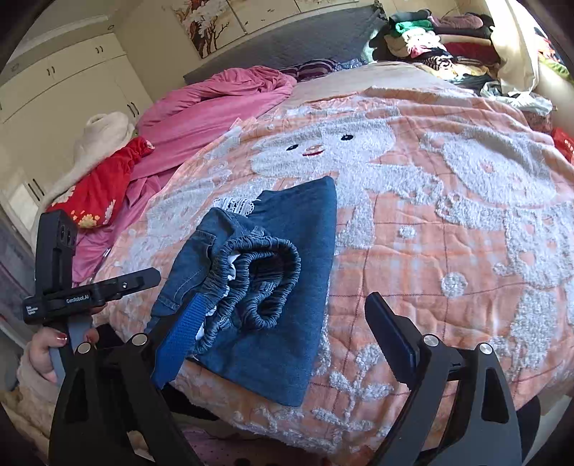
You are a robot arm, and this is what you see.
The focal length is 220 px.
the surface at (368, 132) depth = 364 millimetres.
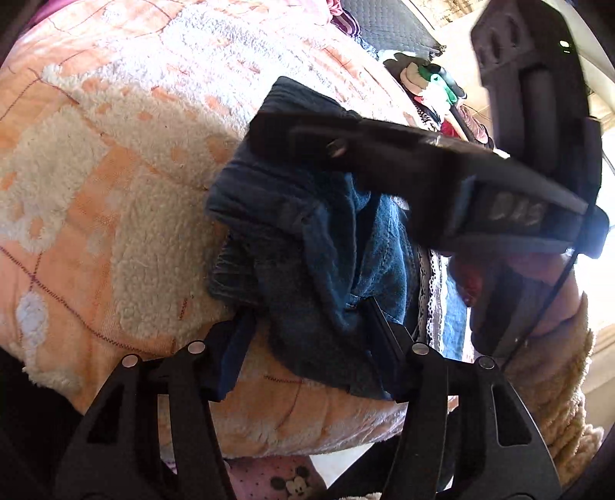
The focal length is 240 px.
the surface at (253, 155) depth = 76 millimetres.
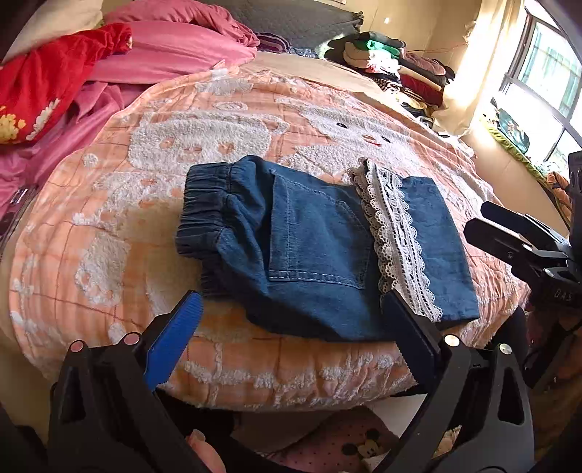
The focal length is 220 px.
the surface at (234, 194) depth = 161 millimetres.
